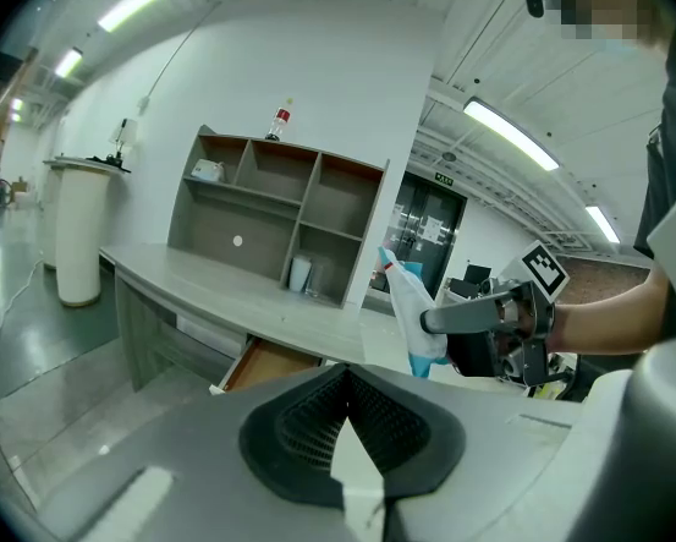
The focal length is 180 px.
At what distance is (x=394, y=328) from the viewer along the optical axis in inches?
102.46

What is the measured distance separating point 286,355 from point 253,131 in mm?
987

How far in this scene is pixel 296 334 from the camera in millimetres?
433

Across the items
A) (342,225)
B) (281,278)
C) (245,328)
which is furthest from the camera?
(342,225)

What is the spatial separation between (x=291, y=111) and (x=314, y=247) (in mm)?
675

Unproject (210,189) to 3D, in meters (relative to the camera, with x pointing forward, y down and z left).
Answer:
(0.777, -0.404, 0.629)

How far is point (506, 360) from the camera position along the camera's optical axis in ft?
0.494

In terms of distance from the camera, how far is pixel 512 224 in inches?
121.62

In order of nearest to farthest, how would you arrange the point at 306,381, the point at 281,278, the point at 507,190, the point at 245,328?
the point at 306,381, the point at 245,328, the point at 281,278, the point at 507,190

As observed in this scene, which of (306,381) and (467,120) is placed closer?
(306,381)

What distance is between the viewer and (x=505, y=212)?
289.0cm

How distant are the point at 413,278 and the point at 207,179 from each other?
0.944 meters

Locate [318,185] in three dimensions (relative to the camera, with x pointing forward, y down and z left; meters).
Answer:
(0.770, -0.376, 0.088)

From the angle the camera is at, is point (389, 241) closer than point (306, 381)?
No

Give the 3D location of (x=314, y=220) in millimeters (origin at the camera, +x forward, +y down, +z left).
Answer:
(790, -219, 102)

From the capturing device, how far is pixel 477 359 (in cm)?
17.5

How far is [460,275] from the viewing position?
3320 millimetres

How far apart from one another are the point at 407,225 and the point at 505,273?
11.488 ft

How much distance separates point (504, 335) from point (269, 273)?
842 mm

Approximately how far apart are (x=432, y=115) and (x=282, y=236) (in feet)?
8.405

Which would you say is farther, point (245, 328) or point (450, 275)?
point (450, 275)

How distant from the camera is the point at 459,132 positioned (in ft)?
6.170

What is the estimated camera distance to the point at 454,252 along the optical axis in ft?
10.821
